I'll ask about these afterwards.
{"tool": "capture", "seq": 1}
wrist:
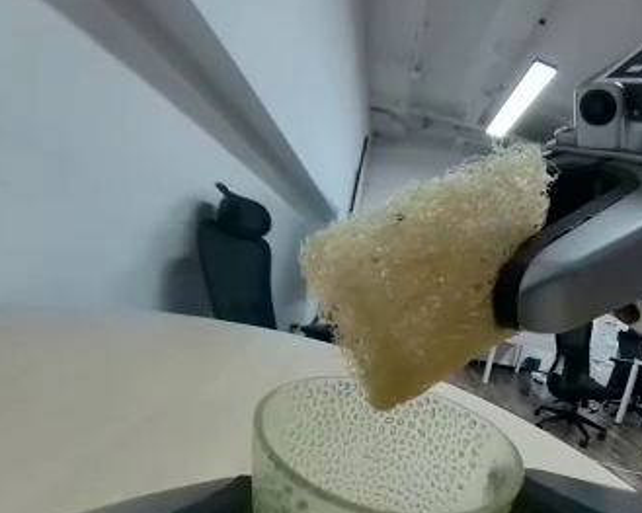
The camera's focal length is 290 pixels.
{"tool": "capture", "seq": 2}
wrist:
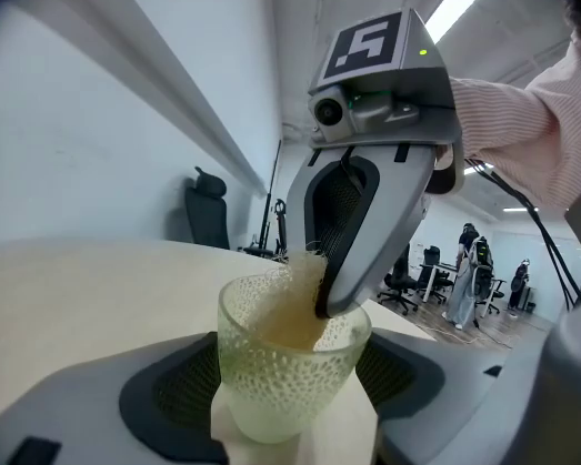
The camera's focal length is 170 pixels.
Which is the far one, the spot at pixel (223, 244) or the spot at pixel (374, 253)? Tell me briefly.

Looks like the spot at pixel (223, 244).

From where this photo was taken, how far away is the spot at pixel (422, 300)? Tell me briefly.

2473 mm or so.

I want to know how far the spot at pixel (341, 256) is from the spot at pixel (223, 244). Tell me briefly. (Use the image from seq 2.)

My estimate is 1278 mm.

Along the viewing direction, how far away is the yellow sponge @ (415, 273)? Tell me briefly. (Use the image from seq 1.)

The yellow sponge @ (415, 273) sits about 67 mm away.

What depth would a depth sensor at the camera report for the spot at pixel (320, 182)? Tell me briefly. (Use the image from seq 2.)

The spot at pixel (320, 182) sits about 128 mm away.

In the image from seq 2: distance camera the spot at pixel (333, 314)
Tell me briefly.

About 93 mm from the camera.

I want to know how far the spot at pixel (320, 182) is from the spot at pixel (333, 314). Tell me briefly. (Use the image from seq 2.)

95 mm

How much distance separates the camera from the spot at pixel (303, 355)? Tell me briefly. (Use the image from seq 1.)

480 mm, roughly.

